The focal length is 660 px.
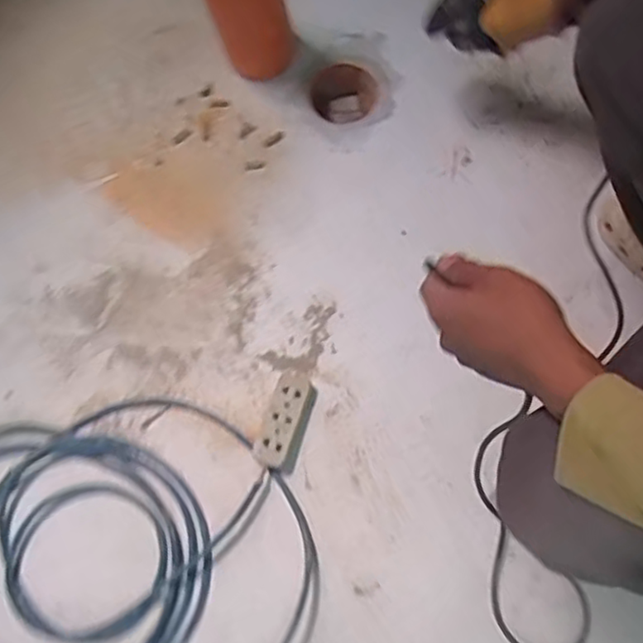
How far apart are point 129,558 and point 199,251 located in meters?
0.39

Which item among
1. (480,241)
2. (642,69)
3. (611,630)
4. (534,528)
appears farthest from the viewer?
(480,241)

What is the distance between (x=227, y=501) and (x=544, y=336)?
49.9 cm

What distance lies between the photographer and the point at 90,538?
80.3 cm

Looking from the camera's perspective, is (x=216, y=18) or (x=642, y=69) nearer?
(x=642, y=69)

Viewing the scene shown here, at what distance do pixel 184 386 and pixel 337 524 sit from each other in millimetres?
256

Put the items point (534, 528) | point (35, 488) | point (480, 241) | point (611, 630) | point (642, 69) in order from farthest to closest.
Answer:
point (480, 241), point (35, 488), point (611, 630), point (642, 69), point (534, 528)

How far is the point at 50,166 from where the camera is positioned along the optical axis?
37.27 inches

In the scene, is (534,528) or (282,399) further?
(282,399)

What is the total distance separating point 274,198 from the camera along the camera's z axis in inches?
36.49

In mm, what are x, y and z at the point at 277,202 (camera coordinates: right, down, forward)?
(-61, -168, 926)

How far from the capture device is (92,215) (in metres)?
0.92

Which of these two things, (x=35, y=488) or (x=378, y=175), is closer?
(x=35, y=488)

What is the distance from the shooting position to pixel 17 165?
0.94 meters

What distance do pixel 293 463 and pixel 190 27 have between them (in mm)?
663

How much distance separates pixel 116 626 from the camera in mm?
778

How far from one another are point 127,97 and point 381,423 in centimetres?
60.4

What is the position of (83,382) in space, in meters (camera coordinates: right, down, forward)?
(-0.306, 0.078, 0.863)

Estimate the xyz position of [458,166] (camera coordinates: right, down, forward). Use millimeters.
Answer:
(195, -220, 926)

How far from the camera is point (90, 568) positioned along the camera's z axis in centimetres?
79.5

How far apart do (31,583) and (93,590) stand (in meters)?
0.08

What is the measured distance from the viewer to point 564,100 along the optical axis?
3.037 ft

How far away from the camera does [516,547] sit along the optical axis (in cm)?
77.6
